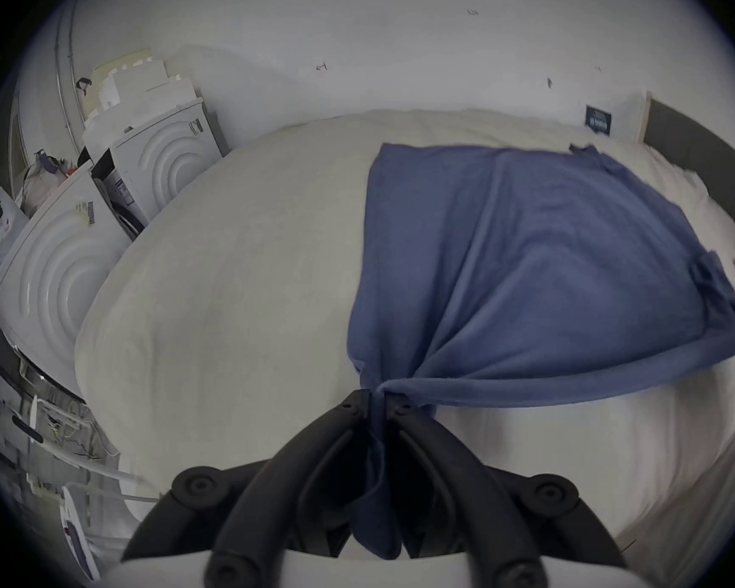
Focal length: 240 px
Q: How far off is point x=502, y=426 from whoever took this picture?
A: In camera coordinates, point x=502, y=426 has a depth of 4.6 inches.
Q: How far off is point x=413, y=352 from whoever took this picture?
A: In camera coordinates, point x=413, y=352 has a depth of 6.0 inches.
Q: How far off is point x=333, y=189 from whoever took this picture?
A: In camera coordinates, point x=333, y=189 has a depth of 13.3 inches.
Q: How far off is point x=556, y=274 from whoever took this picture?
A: In camera coordinates, point x=556, y=274 has a depth of 6.3 inches.
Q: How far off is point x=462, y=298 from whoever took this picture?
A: In camera coordinates, point x=462, y=298 has a depth of 6.6 inches.
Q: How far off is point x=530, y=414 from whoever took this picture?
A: In camera coordinates, point x=530, y=414 has a depth of 4.6 inches.
